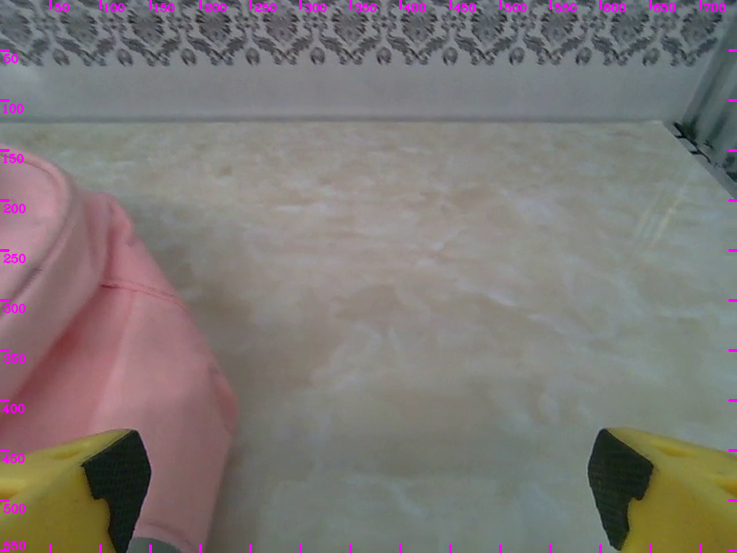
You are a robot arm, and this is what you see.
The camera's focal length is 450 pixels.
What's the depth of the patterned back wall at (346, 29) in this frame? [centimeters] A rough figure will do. roughly 39 cm
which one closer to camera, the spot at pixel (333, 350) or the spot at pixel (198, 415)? the spot at pixel (198, 415)
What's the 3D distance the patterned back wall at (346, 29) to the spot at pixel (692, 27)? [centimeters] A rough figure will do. roughly 30 cm
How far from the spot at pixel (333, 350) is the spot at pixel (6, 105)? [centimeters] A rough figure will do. roughly 45 cm
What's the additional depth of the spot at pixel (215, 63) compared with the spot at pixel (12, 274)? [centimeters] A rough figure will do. roughly 28 cm
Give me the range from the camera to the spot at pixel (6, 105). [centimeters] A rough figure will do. roughly 44 cm
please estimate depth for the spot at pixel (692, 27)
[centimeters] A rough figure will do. roughly 38 cm
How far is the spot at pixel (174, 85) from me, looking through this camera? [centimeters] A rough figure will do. roughly 43 cm
